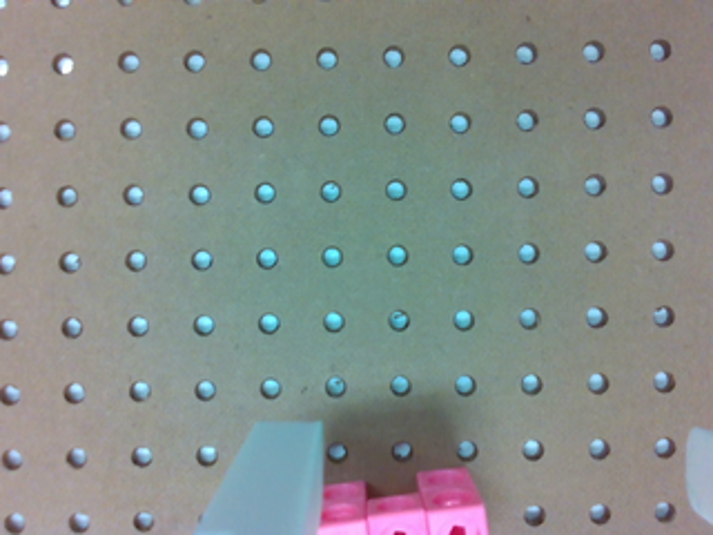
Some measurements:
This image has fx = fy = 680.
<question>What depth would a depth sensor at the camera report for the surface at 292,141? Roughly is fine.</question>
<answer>From the lens, the surface at 292,141 is about 0.26 meters away.</answer>
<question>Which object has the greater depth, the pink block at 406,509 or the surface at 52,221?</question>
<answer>Comparing how far the pink block at 406,509 and the surface at 52,221 are from the camera, the farther is the surface at 52,221.</answer>
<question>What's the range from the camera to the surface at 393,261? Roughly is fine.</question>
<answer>In this image, the depth of the surface at 393,261 is roughly 0.27 meters.</answer>
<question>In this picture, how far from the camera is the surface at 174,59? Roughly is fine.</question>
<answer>From the viewpoint of this photo, the surface at 174,59 is 0.26 meters away.</answer>
